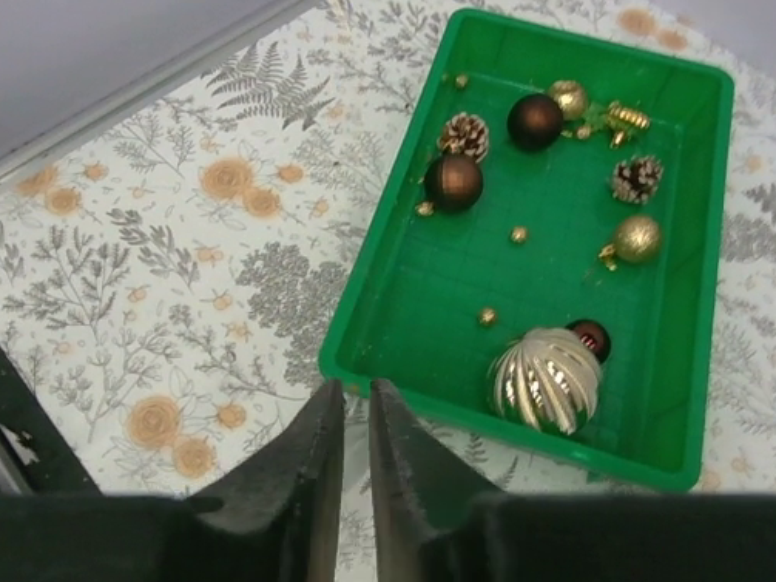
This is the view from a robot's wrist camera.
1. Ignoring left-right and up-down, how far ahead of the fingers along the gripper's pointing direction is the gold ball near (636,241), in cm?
26.6
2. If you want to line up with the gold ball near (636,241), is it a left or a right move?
right
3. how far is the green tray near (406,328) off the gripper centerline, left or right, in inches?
right: 1.5
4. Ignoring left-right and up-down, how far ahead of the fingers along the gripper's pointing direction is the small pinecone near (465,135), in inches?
14.1
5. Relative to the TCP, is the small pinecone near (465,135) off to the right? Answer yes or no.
Yes.
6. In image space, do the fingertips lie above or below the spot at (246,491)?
Above.
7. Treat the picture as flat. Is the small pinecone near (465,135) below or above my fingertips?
Above.
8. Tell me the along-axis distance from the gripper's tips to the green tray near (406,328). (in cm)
21.6
